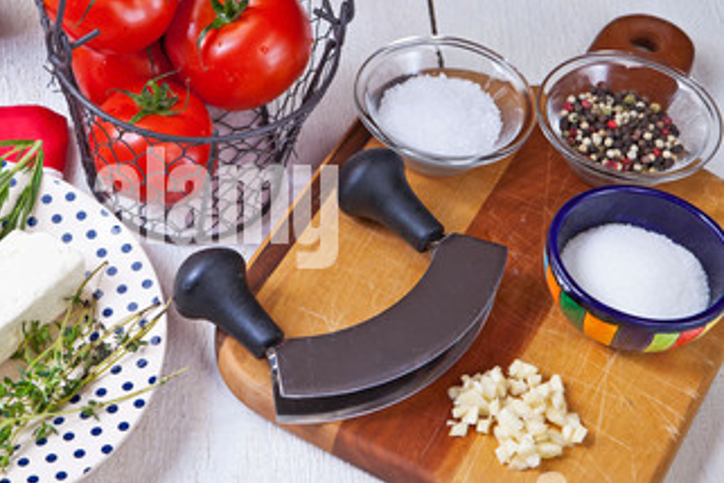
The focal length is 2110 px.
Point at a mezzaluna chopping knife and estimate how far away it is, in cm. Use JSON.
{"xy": [377, 339], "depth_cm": 99.7}
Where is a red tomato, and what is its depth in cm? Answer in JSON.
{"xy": [240, 39], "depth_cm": 103.0}
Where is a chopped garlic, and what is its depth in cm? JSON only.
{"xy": [517, 414], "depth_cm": 99.5}
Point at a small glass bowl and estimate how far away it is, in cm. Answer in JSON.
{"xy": [447, 66], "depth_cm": 114.4}
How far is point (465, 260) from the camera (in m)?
1.029
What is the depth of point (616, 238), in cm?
104.4
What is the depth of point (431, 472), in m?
0.987
